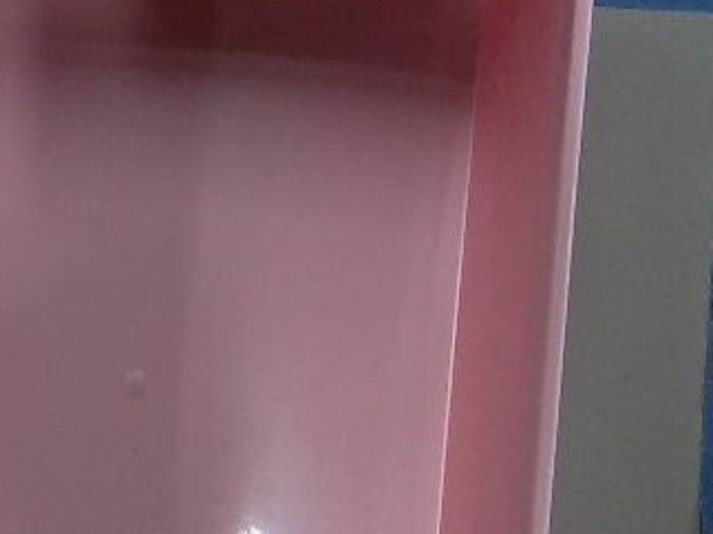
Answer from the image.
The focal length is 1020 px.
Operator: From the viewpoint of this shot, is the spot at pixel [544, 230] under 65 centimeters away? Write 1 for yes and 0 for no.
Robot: 1
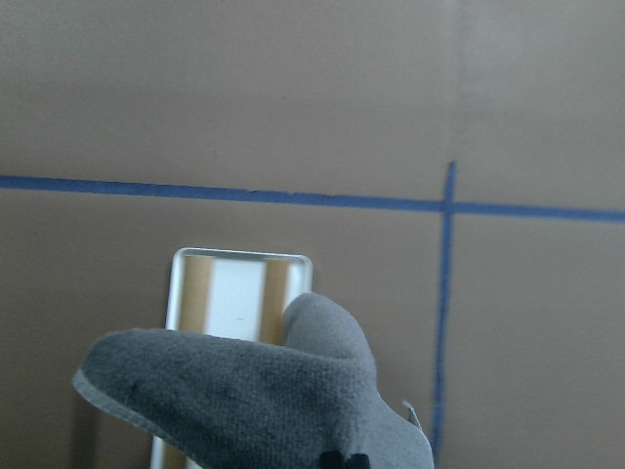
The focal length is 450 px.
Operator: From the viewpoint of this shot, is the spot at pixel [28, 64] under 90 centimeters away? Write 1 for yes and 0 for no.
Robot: 1
